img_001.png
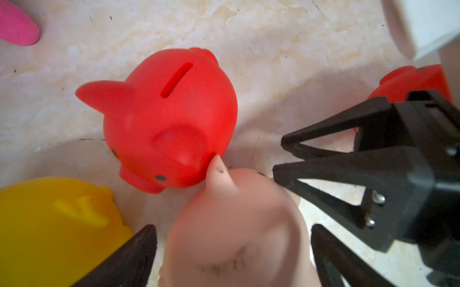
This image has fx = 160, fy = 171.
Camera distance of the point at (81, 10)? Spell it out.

twenty-three centimetres

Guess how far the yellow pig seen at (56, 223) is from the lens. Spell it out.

ten centimetres

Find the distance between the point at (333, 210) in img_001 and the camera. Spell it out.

eleven centimetres

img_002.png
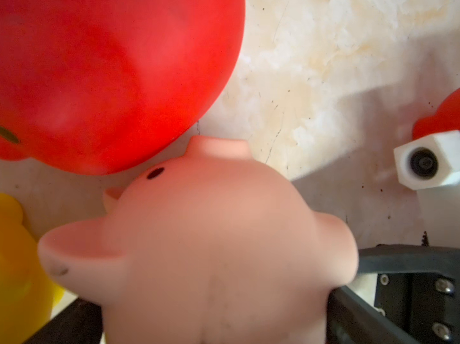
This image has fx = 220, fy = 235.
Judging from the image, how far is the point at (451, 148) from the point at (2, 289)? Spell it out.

twenty-four centimetres

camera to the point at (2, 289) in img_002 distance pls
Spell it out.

six centimetres

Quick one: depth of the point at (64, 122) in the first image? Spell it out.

nineteen centimetres

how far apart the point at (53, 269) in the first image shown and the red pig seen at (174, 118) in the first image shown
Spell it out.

eleven centimetres

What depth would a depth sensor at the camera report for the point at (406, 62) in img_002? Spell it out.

twenty-three centimetres

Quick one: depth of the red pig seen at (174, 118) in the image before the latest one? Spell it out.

ten centimetres

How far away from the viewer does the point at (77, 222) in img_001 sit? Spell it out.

ten centimetres

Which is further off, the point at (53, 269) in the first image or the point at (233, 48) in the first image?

the point at (233, 48) in the first image

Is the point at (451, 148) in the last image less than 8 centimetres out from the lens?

no

